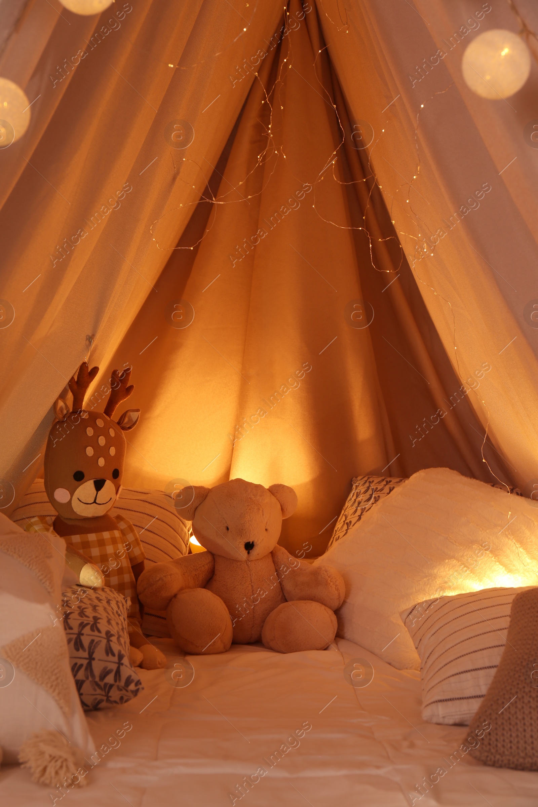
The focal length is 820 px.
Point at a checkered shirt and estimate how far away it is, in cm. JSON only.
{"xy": [106, 554], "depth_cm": 141.5}
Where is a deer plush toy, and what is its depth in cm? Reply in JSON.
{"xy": [97, 493], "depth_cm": 142.7}
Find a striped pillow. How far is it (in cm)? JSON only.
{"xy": [145, 523], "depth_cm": 157.5}
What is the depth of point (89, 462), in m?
1.420
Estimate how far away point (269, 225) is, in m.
1.861
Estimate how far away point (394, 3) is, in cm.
113.4
